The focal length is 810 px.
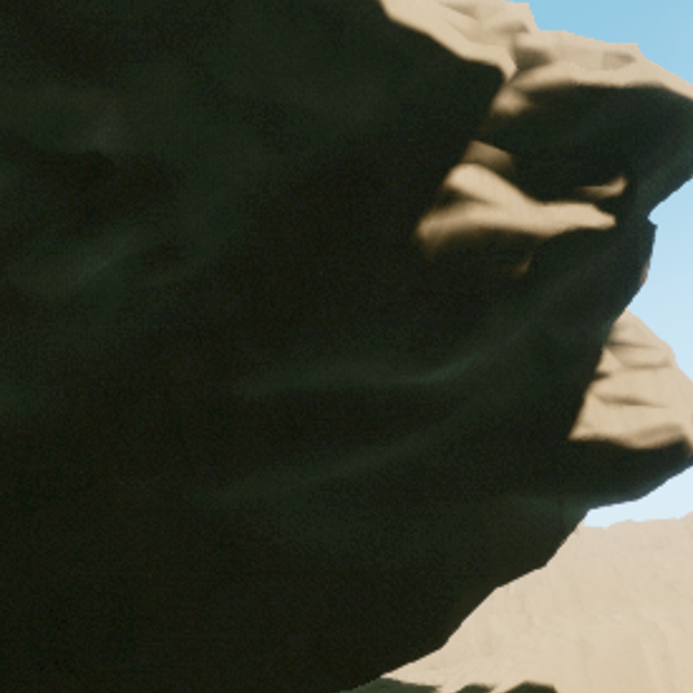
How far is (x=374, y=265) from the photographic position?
29.7 ft

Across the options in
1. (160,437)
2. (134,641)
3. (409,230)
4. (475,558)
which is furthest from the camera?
(475,558)

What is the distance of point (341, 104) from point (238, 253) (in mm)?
2015

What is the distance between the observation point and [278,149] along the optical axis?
28.0 feet

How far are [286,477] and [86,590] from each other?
8.43ft

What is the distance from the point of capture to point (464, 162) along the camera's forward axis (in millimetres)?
9059

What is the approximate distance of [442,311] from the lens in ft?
30.6

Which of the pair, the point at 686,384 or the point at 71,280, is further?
the point at 686,384

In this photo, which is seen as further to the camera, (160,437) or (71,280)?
(160,437)

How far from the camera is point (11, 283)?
345 inches

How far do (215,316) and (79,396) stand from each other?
1801 mm

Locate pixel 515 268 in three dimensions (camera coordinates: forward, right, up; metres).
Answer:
(9.27, 2.01, 0.95)

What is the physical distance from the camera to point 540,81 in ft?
30.0

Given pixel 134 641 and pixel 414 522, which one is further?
pixel 414 522

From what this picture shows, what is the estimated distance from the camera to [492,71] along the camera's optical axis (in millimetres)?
8846

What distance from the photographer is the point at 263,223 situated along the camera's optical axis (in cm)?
897

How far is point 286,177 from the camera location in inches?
345

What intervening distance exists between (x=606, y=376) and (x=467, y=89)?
15.9ft

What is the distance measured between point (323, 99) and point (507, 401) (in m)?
4.91

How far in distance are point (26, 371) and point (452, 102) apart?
18.0 ft

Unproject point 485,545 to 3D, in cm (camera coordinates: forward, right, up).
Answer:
(1240, 212, -281)

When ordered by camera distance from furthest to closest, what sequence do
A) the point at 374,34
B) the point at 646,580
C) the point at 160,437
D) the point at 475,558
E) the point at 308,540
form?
the point at 646,580, the point at 475,558, the point at 308,540, the point at 160,437, the point at 374,34

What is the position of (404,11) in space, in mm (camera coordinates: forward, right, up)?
(7986, 604, 3528)
